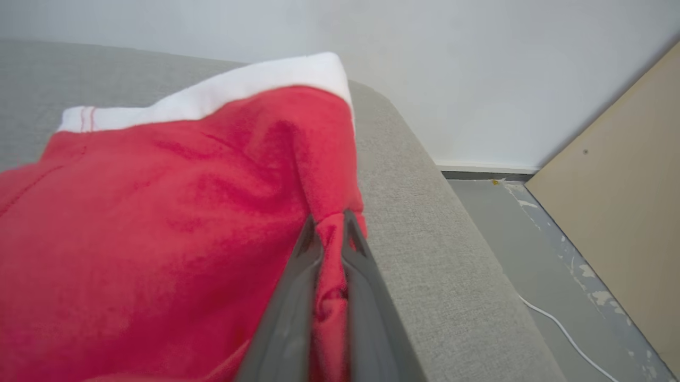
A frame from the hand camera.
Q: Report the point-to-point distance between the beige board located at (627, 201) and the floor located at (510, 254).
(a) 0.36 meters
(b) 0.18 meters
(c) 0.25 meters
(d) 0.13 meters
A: (a) 0.36 meters
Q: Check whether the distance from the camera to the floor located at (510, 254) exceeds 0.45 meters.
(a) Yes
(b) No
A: (a) Yes
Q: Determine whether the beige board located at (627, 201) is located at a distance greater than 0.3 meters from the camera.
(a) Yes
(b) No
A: (a) Yes
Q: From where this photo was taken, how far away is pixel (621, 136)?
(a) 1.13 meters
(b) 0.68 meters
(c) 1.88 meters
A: (b) 0.68 meters
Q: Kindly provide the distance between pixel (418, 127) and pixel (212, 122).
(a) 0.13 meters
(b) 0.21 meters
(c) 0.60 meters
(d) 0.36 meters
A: (c) 0.60 meters
